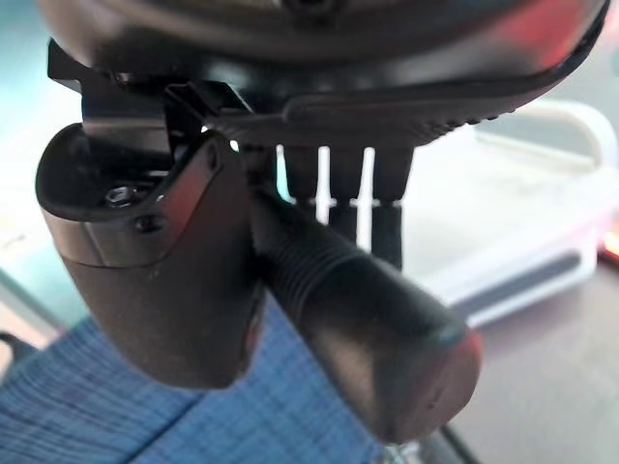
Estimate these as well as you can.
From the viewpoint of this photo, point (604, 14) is 61mm away.
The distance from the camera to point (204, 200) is 68mm.
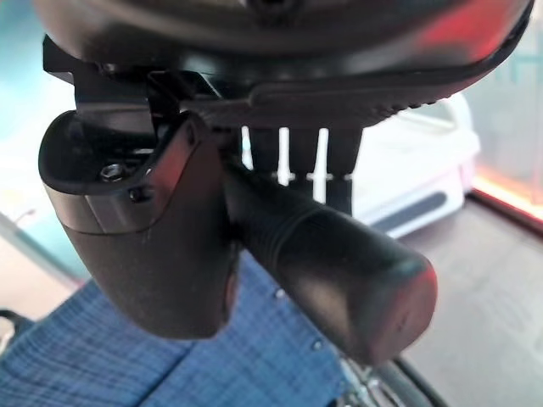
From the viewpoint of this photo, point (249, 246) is 90mm away.
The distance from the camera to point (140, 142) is 61mm.
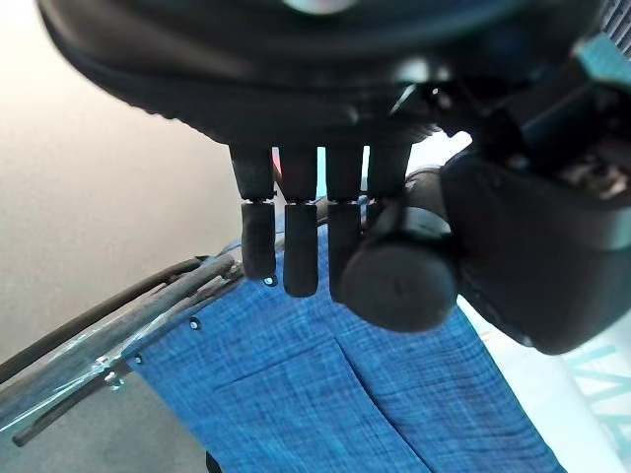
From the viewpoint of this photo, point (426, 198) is 91mm away.
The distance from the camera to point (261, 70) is 61mm.
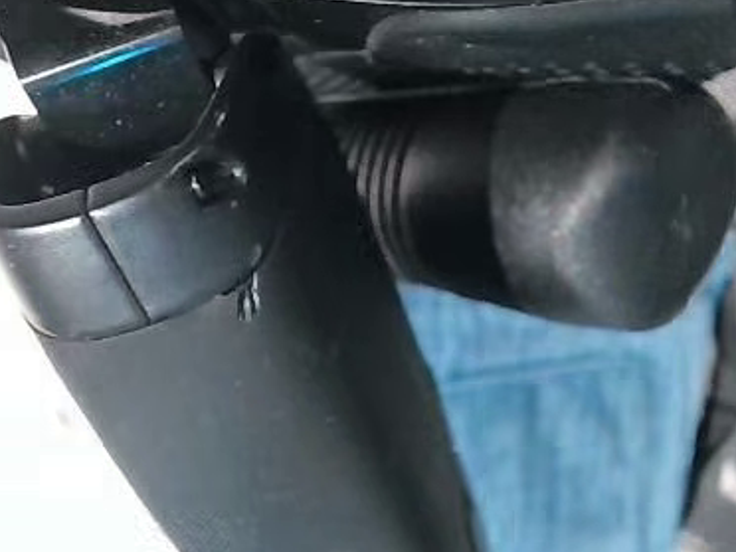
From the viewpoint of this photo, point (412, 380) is 83mm away.
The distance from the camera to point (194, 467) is 77mm.
